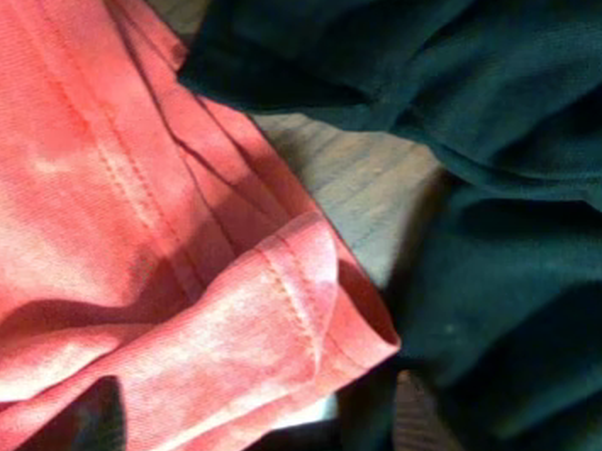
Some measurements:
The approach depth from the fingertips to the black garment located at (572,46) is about 60 mm.
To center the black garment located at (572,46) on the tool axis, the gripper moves 73 mm to the right and 54 mm up.
